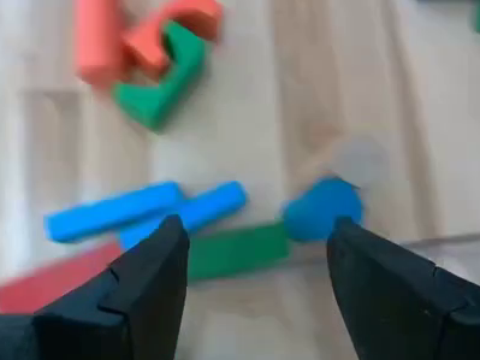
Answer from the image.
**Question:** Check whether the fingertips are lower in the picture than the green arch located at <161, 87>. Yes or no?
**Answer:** yes

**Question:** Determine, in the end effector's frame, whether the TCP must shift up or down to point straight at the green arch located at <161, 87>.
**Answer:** up

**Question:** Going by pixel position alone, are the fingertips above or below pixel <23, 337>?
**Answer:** above

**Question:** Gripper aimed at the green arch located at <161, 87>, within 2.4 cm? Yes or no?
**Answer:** no

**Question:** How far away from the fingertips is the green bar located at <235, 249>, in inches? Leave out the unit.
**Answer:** 4.9

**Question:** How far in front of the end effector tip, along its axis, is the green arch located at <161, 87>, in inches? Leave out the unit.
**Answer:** 5.5

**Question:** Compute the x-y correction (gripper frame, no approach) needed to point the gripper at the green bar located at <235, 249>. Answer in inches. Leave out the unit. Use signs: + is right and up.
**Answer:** [-0.1, -2.7]

